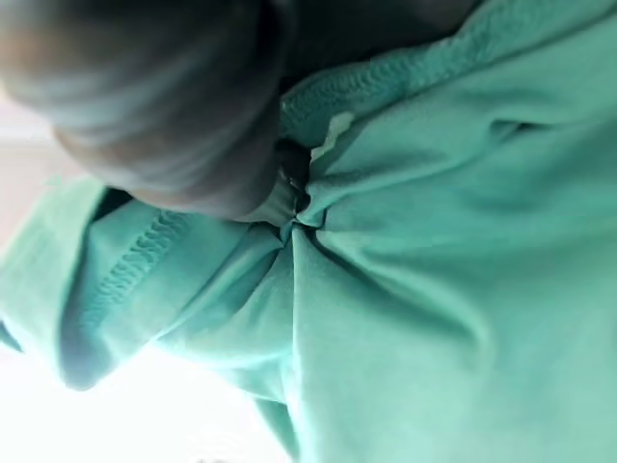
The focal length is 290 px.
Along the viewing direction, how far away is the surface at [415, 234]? Approximately 3.7 in
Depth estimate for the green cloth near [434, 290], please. Approximately 3.6 in
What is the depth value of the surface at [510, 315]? Approximately 3.5 in
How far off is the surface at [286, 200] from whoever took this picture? Approximately 3.8 in
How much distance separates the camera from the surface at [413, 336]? Approximately 3.7 in
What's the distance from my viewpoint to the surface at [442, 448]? Approximately 3.8 in
